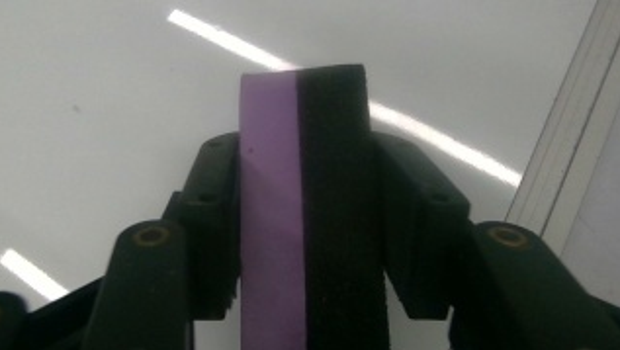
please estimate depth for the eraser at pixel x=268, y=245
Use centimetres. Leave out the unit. 9.0
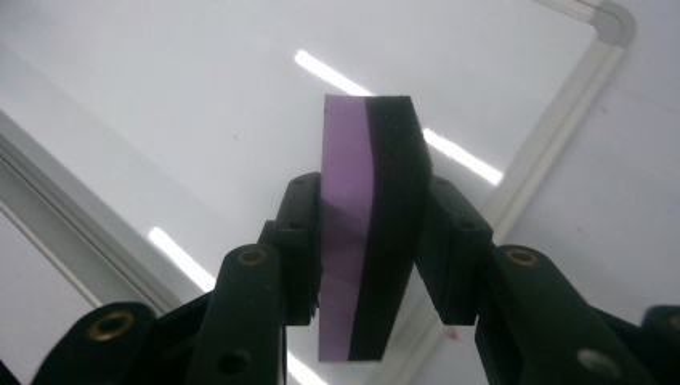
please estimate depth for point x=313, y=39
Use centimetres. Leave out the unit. 23.0
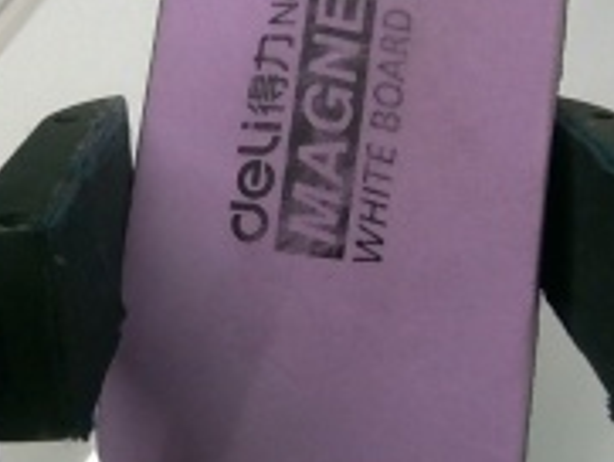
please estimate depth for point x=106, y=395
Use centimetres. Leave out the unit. 9.6
